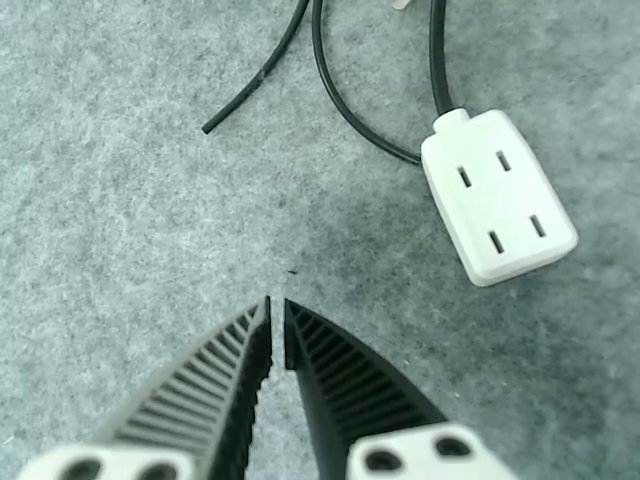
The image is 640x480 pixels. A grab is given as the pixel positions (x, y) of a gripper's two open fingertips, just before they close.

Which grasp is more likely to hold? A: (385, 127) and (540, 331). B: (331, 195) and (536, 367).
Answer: A

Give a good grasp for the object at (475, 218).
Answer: [[410, 235], [570, 168]]

